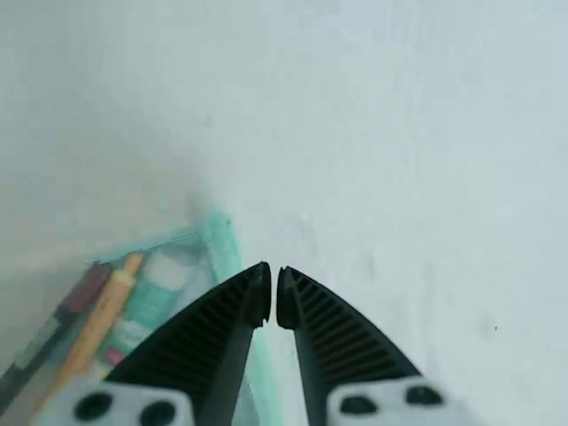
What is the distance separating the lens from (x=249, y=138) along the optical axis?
20.2 cm

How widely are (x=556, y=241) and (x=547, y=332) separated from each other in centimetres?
4.9

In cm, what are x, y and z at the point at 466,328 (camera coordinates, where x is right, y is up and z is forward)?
(9.9, -6.4, 21.3)

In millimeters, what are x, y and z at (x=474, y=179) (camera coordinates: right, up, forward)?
(99, 14, 205)

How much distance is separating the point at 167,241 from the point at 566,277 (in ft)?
0.683

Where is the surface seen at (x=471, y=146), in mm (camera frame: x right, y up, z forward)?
(97, 31, 203)

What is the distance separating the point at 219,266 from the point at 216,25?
0.393ft

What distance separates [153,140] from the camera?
0.664 feet

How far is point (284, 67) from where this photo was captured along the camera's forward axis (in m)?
0.199

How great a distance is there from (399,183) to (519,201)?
0.062 meters

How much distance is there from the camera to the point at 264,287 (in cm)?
12.3

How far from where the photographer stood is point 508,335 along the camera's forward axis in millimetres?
213

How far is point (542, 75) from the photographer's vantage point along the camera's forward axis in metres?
0.200

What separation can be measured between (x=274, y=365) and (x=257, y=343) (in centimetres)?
1.5

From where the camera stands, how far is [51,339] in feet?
0.692

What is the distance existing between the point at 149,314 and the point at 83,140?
0.094m

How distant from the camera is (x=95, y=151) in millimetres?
203

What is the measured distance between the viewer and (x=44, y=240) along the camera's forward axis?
20.7cm
